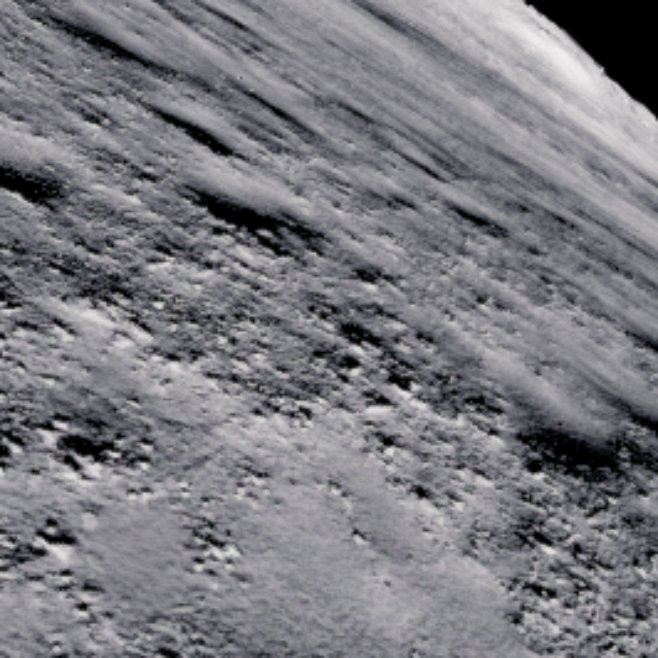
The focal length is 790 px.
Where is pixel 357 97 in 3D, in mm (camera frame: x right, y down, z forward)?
(371, -3056, 10034)

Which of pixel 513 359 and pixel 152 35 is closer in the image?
pixel 513 359

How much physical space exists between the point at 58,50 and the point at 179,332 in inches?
108

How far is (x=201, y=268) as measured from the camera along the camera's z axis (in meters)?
3.53

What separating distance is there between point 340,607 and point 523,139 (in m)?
18.8

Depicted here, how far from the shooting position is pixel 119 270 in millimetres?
3104

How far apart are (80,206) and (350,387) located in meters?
1.38

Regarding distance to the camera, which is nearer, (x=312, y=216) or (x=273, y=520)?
(x=273, y=520)

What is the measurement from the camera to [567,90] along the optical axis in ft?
242

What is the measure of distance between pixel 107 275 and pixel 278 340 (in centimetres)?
77

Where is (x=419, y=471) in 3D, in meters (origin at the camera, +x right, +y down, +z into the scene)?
(0.36, 0.54, 3.21)

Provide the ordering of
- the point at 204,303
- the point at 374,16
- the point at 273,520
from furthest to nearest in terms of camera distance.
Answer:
the point at 374,16
the point at 204,303
the point at 273,520

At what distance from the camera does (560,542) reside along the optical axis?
341 cm

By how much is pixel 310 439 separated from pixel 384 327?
138 cm

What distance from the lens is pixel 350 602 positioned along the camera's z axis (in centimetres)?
238

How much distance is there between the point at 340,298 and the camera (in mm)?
4182

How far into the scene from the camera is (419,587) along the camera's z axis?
8.59ft

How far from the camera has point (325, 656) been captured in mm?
2158

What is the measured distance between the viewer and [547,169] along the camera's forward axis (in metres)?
16.8

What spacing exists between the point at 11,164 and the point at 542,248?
664cm

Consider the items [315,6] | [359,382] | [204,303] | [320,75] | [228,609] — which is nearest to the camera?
[228,609]

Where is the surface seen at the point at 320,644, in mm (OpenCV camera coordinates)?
(-21, 807, 2181)

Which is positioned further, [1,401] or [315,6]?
[315,6]
